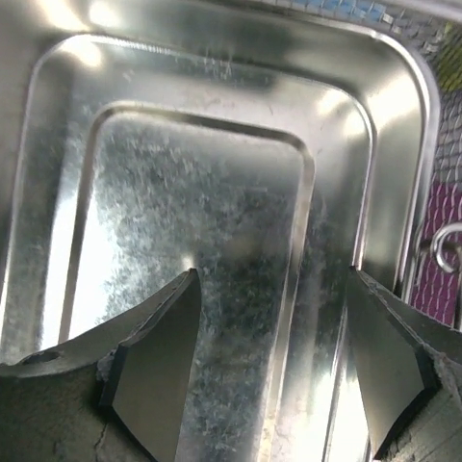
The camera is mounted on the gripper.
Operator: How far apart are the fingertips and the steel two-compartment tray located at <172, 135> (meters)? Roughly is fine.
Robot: ~0.07 metres.
